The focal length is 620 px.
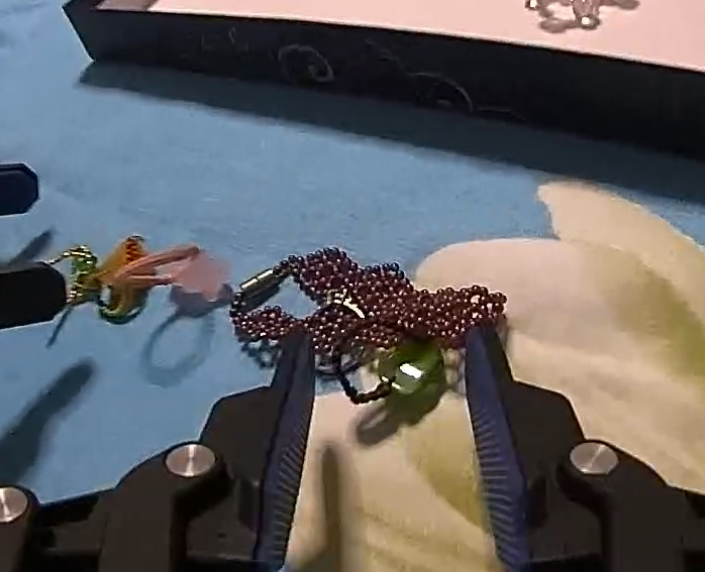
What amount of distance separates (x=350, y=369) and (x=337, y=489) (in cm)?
3.0

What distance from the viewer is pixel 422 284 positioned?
16.0 centimetres

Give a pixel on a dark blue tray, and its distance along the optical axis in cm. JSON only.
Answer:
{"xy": [433, 86], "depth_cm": 18.5}

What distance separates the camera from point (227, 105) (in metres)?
0.22

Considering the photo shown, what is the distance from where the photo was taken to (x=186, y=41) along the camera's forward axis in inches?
8.94

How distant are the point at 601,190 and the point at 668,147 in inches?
1.01

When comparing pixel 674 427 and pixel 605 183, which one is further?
pixel 605 183

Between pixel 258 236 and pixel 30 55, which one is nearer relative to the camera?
pixel 258 236

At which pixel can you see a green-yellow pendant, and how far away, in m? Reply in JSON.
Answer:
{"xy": [110, 277], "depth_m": 0.179}

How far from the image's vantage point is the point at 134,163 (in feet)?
0.72

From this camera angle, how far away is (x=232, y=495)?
0.262ft

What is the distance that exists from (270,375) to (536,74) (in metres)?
0.11

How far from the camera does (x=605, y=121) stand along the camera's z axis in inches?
6.44

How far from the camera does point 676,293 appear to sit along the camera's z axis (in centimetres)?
13.7

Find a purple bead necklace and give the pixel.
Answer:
(373, 293)

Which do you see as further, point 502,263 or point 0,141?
point 0,141

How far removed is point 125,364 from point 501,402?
0.11m

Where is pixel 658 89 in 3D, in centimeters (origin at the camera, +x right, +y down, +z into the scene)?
(8.2, -5.1, 14.5)

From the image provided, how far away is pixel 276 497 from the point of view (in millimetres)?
82

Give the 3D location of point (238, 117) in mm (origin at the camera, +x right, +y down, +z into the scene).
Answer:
(-42, -61, 218)
